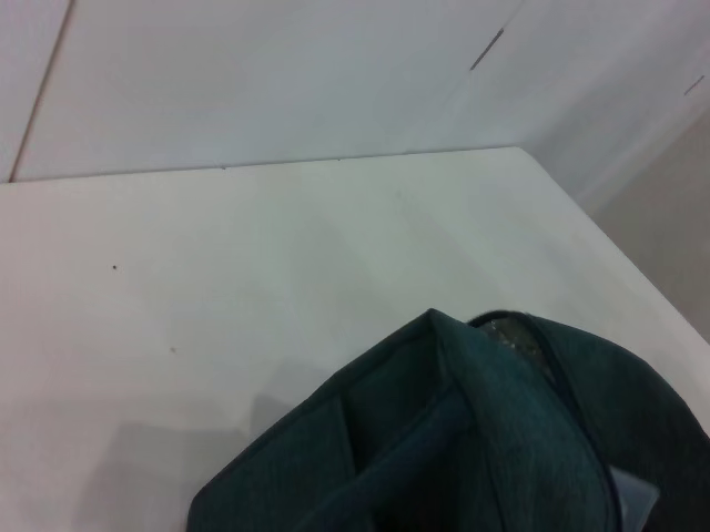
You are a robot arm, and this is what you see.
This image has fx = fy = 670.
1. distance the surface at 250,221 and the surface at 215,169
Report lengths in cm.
Roughly 4.9cm.
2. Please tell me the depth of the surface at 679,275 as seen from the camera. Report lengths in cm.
Roughly 145.4cm.
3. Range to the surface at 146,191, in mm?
Depth: 429mm.
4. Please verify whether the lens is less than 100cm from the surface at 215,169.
yes
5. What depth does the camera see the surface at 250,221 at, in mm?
Somewhere near 467mm.
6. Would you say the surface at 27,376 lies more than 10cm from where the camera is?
yes
